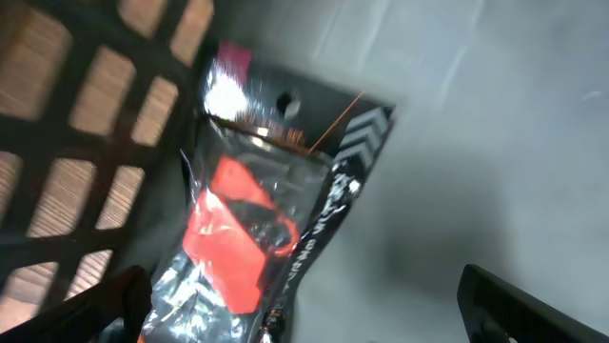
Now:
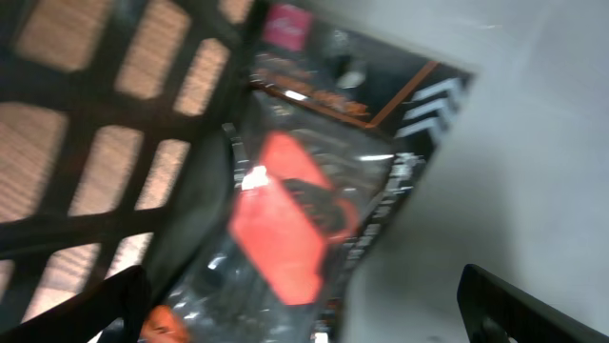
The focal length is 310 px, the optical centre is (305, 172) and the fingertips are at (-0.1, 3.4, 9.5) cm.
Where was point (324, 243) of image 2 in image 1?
[267, 257]
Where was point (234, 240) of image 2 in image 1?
[187, 255]
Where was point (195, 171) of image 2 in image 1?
[155, 193]
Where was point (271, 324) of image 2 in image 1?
[218, 331]
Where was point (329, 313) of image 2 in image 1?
[272, 321]
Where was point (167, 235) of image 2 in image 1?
[128, 252]
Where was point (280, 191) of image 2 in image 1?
[226, 210]
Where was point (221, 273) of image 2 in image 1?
[174, 286]
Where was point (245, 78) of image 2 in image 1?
[196, 111]
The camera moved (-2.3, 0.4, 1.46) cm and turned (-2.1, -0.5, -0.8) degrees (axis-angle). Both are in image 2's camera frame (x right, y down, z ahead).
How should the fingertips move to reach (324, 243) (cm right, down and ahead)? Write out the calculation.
In image 1: (267, 257)
Lens distortion: small
Without the rotation = (267, 257) rotated by (2.1, 0.5, 0.8) degrees = (269, 244)
Disparity in x = 269 − 324 = -55 px
Pixels from centre = 269 − 305 = -36 px
Depth = (focal length × move right − pixels from centre × move ahead) ÷ disparity = (310 × (-2.3) − (-36) × 1.46) ÷ (-55) = (-713 − (-52.56)) ÷ (-55) = -660.44 ÷ (-55) = 12.0 cm
Right of the camera = (x − centre x) × depth ÷ focal length = (324 − 305) × 12.0 ÷ 310 = 0.7 cm
Down from the camera = (y − centre y) × depth ÷ focal length = (243 − 172) × 12.0 ÷ 310 = 2.7 cm
From the fingertips = (right, down, depth) − fingertips = (0.7, 2.7, 12.0) − (-0.1, 3.4, 9.5) = (0.8, -0.7, 2.5) cm
Between the fingers? no
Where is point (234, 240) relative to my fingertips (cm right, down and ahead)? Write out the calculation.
In image 1: (187, 255)
Lens distortion: small
Without the rotation = (187, 255) rotated by (2.1, 0.5, 0.8) degrees = (190, 241)
Disparity in x = 190 − 234 = -44 px
Pixels from centre = 190 − 305 = -115 px
Depth = (focal length × move right − pixels from centre × move ahead) ÷ disparity = (310 × (-2.3) − (-115) × 1.46) ÷ (-44) = (-713 − (-167.9)) ÷ (-44) = -545.1 ÷ (-44) = 12.4 cm
Right of the camera = (x − centre x) × depth ÷ focal length = (234 − 305) × 12.4 ÷ 310 = -2.8 cm
Down from the camera = (y − centre y) × depth ÷ focal length = (240 − 172) × 12.4 ÷ 310 = 2.7 cm
From the fingertips = (right, down, depth) − fingertips = (-2.8, 2.7, 12.4) − (-0.1, 3.4, 9.5) = (-2.7, -0.7, 2.9) cm
Between the fingers? no
